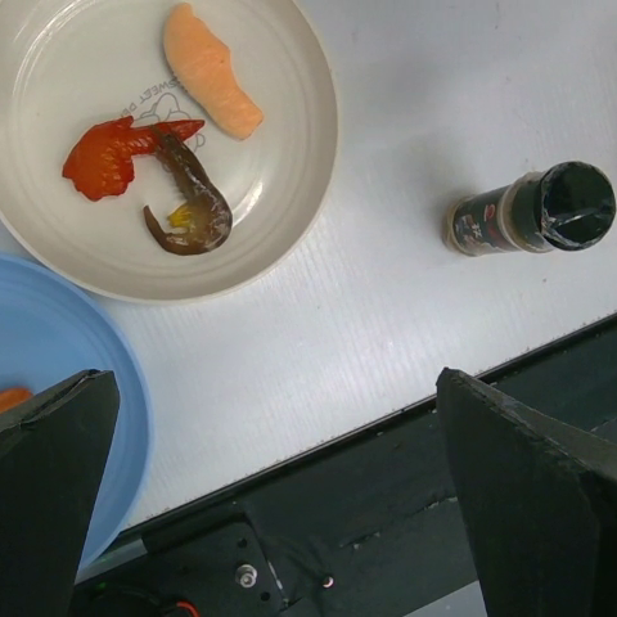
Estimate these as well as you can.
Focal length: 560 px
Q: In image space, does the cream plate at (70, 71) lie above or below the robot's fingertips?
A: above
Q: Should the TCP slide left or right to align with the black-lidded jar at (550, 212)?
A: right
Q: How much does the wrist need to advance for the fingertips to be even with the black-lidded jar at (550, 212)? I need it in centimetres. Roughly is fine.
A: around 12 centimetres
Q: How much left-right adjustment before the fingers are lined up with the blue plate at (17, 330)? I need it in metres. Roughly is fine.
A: left by 0.15 metres
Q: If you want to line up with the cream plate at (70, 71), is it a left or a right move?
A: left
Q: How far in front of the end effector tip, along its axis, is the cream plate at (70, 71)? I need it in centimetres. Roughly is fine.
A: around 22 centimetres
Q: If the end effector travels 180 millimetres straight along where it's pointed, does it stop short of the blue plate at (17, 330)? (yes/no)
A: no
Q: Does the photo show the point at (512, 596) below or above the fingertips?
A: below
